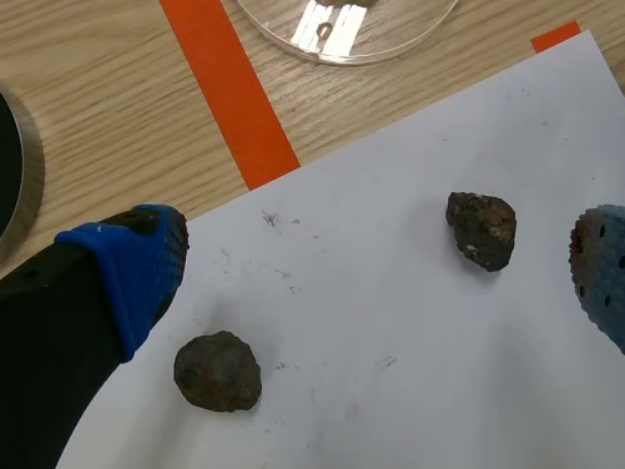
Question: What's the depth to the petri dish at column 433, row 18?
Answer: 0.18m.

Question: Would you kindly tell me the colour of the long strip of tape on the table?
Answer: Orange-red

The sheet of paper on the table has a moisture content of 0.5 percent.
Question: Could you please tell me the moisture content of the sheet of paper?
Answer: The moisture content of the sheet of paper is 0.5 percent.

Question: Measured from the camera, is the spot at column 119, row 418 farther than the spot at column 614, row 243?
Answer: Yes.

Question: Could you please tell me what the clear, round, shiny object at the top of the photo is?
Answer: A clear dish

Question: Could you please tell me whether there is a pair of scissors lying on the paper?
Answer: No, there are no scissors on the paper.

